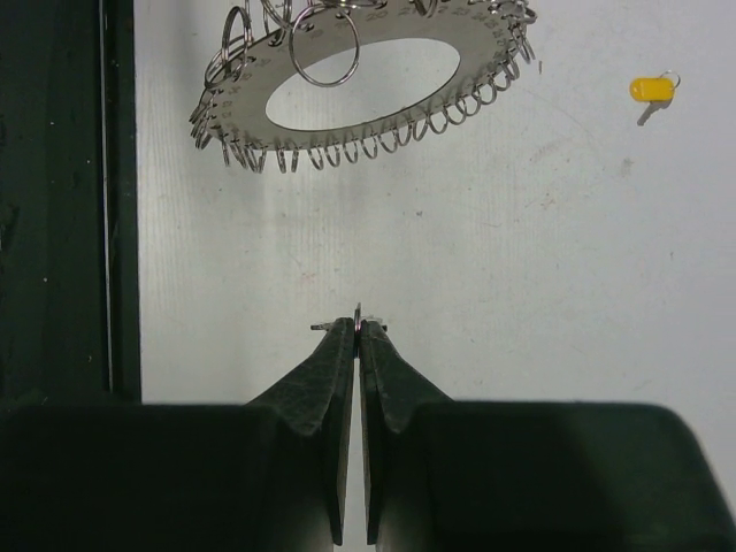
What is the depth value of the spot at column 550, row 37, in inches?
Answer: 16.6 inches
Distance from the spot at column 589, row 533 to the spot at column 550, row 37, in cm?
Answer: 48.6 centimetres
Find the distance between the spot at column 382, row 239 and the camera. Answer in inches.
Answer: 14.9 inches
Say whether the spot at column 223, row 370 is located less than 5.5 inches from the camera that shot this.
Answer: No
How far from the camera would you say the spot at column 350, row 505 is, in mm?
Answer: 369 millimetres
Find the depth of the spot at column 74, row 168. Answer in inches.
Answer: 12.8 inches
